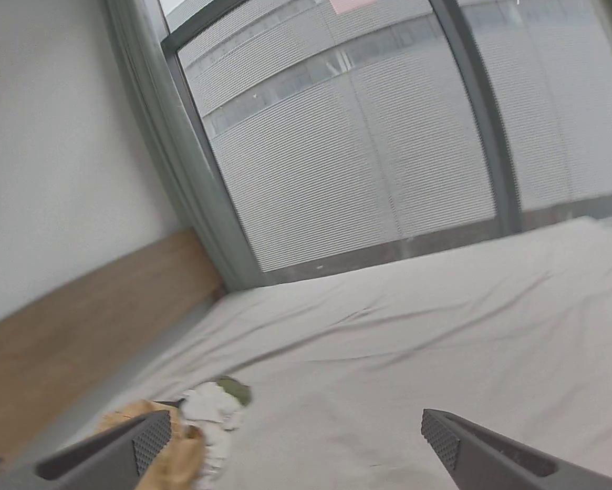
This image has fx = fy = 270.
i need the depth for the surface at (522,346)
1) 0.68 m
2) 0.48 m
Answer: 2
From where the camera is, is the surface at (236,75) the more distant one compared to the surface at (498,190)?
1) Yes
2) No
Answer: 1
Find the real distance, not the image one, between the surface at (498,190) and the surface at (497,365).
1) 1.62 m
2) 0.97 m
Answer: 2
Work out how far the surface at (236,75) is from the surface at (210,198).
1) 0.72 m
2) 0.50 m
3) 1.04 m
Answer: 1
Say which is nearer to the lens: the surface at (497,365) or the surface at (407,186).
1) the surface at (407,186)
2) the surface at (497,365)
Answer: 2
